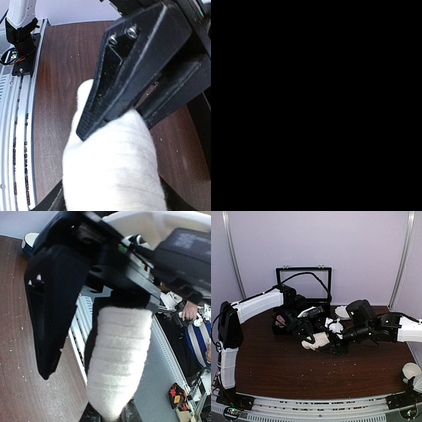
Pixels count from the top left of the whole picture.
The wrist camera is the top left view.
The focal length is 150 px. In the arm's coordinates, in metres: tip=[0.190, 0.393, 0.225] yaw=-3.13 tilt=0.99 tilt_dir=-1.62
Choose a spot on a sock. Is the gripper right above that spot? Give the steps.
Sock: at (112, 169)
Spot straight below the gripper: (111, 183)
Offset right in the image: about -0.004 m
Offset up in the image: about 0.004 m
Image right, in the arm's axes = (cos(yaw), sin(yaw)) = (cos(-3.13), sin(-3.13)) = (-1.000, -0.012)
Image up, in the arm's axes = (-sin(yaw), cos(yaw)) = (0.012, -1.000)
Move = offset right * image right + offset up * image up = -0.004 * (-1.000, -0.012) + 0.004 * (0.012, -1.000) = (0.004, -0.004) m
Target = tip + move = (0.190, 0.393) + (0.004, -0.004) = (0.194, 0.389) m
Length of the move = sqrt(0.004^2 + (-0.004)^2) = 0.006 m
Lined up (within 0.02 m)? 0.006 < 0.02, so yes
